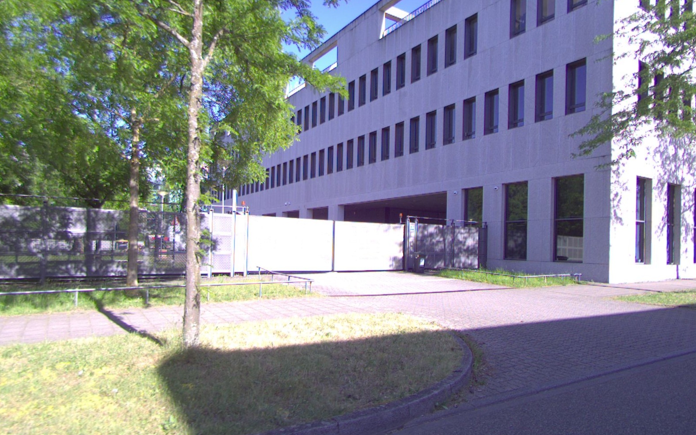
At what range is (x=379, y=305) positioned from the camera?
364 inches

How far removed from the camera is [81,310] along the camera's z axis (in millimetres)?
7758

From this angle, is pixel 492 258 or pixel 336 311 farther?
pixel 492 258

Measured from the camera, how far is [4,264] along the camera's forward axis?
39.6 feet

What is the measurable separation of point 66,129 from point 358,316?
7.01 metres

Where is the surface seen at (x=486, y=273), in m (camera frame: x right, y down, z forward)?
(5.45, 2.11, 17.46)

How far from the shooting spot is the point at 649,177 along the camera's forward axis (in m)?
21.0

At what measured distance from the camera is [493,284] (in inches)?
587

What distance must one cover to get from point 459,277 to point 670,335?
30.4 feet

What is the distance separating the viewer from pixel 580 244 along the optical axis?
19.6m

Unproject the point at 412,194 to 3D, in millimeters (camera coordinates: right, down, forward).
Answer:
(4434, -1520, 30722)

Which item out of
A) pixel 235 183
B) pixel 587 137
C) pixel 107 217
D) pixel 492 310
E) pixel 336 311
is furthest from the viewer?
pixel 587 137

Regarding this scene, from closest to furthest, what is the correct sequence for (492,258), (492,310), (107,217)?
(492,310), (107,217), (492,258)

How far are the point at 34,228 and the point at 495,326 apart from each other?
12.9 m

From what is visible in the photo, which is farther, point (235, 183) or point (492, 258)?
point (492, 258)

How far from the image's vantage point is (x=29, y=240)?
1246 centimetres

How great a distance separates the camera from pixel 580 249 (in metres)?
19.6

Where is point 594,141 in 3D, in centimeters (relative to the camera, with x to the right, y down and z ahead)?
(1052, -309, 1939)

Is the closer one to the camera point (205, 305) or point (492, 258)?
point (205, 305)

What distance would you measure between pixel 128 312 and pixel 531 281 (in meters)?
13.5

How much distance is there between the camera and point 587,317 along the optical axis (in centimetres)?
916

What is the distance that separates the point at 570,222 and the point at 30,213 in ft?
129

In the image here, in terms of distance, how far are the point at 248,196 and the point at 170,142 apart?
1670 inches
